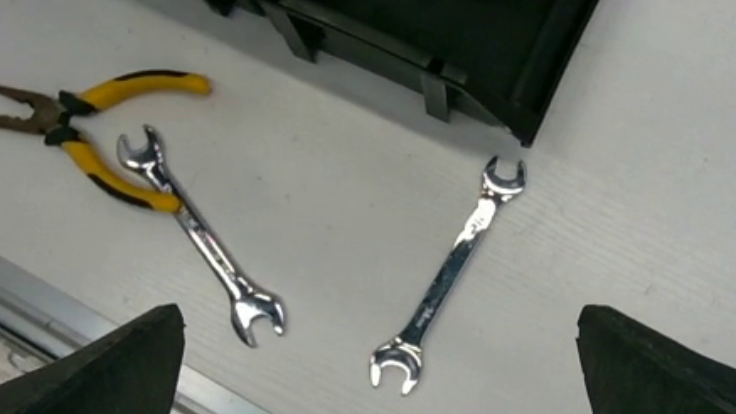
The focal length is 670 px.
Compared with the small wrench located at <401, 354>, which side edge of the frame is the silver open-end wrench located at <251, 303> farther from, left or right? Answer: right
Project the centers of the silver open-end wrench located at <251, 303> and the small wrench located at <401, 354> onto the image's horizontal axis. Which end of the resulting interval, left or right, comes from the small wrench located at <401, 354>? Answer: right
